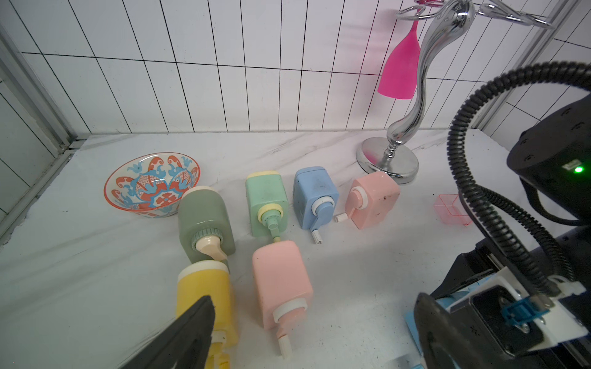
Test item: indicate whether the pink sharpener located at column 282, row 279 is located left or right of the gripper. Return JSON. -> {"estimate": "left"}
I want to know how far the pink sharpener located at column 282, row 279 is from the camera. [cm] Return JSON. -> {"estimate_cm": 20.8}
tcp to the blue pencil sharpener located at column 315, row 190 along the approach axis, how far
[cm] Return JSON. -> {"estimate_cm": 20.0}
